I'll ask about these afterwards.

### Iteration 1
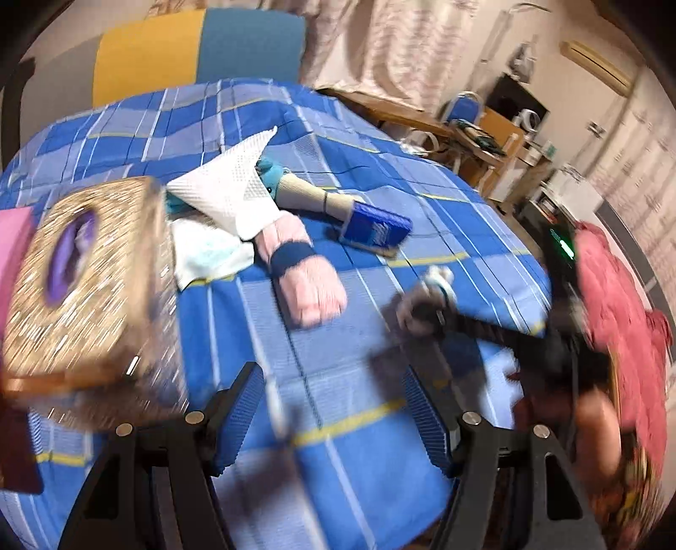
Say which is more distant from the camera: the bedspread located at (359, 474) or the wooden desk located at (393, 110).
the wooden desk
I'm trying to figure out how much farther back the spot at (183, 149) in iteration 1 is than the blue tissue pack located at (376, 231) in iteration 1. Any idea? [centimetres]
11.5cm

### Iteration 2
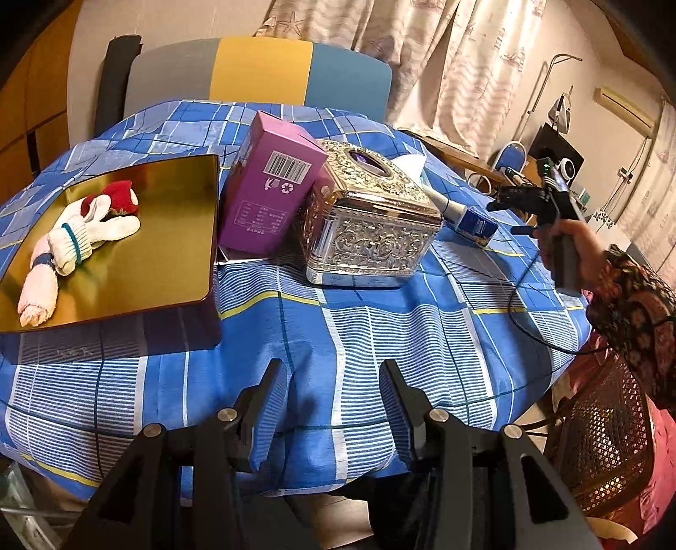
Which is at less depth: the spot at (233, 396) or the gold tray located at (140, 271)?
the spot at (233, 396)
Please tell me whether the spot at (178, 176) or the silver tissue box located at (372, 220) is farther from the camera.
the spot at (178, 176)

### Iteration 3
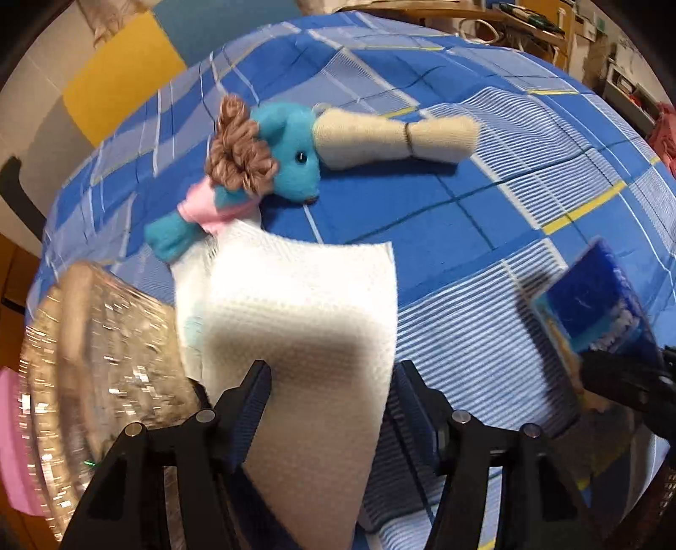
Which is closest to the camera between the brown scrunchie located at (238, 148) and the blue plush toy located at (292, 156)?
the brown scrunchie
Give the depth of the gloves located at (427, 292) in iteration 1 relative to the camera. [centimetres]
22.4cm
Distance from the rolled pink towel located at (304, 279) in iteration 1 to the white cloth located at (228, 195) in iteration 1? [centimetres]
11.0cm

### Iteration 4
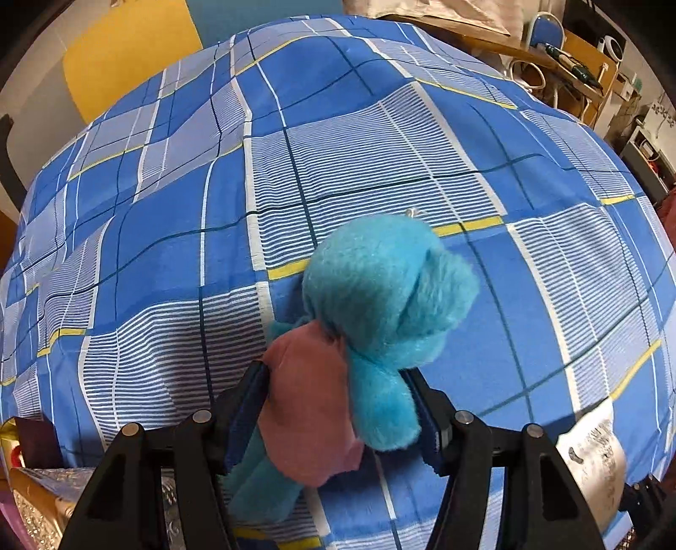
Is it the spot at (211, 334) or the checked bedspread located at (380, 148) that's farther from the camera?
the checked bedspread located at (380, 148)
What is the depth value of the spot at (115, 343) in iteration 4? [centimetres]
14.3cm
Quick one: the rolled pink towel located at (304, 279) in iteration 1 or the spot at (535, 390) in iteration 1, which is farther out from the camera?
the rolled pink towel located at (304, 279) in iteration 1
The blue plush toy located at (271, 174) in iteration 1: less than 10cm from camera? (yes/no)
no
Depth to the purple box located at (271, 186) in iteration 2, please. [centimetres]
19.8cm
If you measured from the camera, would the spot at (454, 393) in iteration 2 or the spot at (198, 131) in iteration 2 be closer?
the spot at (454, 393) in iteration 2
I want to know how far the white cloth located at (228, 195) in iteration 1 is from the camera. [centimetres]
21.8cm
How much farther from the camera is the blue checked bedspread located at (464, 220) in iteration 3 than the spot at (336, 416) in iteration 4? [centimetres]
5.4cm
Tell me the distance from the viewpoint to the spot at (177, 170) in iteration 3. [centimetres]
24.2cm
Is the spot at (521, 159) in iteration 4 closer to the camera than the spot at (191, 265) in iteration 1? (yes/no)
yes
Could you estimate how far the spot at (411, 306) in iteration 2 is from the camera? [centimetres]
26.1cm
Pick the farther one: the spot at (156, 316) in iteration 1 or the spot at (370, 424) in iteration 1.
the spot at (370, 424) in iteration 1
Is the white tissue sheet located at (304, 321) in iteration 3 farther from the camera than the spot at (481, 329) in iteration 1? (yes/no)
no
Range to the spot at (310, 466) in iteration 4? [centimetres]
8.7cm
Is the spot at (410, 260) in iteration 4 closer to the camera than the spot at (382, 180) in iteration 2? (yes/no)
yes
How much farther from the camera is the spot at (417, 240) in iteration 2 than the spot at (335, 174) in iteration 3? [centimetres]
5.2cm
